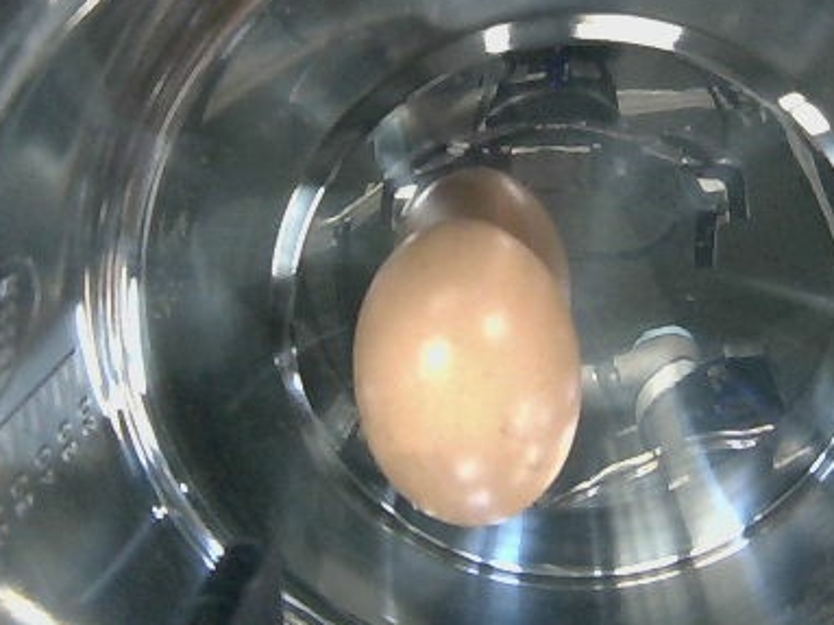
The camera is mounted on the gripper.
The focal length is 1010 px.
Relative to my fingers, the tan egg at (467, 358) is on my left.
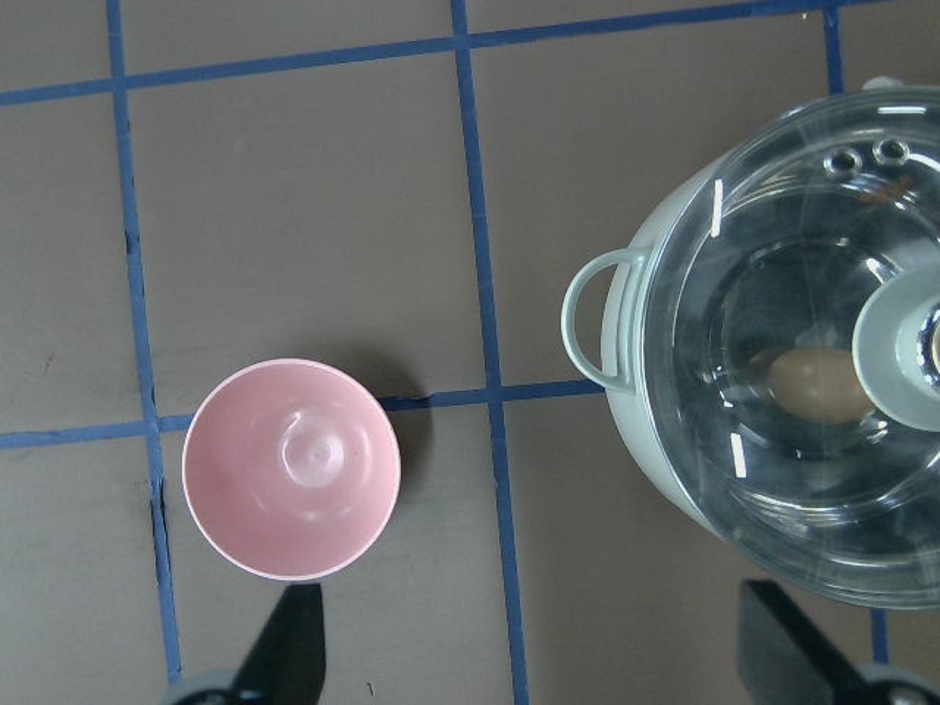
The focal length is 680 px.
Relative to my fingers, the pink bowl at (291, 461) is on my left.
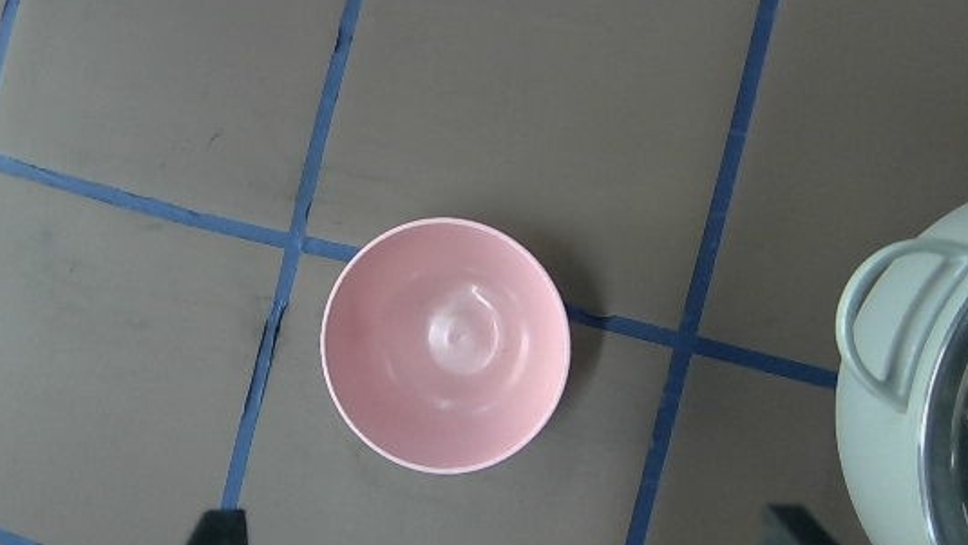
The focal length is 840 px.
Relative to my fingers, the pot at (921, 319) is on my right.
